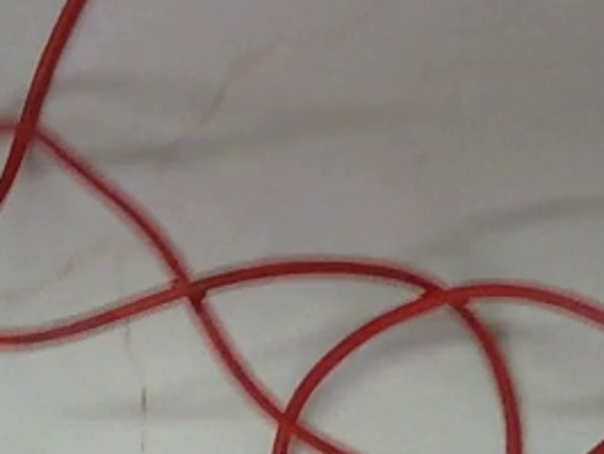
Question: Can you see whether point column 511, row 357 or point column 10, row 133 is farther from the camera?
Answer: Point column 10, row 133

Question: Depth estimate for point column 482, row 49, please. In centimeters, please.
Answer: Around 17.1 centimeters

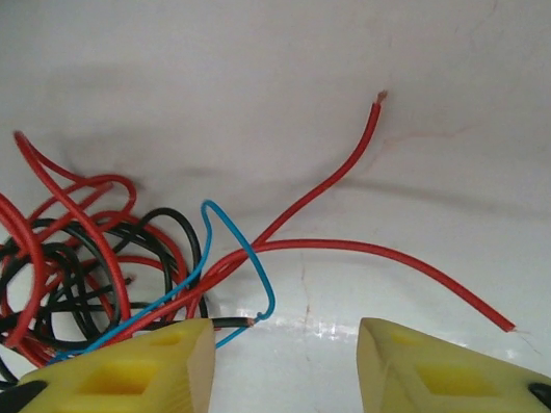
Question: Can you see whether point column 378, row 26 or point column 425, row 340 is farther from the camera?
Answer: Point column 378, row 26

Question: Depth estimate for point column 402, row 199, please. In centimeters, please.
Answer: Around 15.1 centimeters

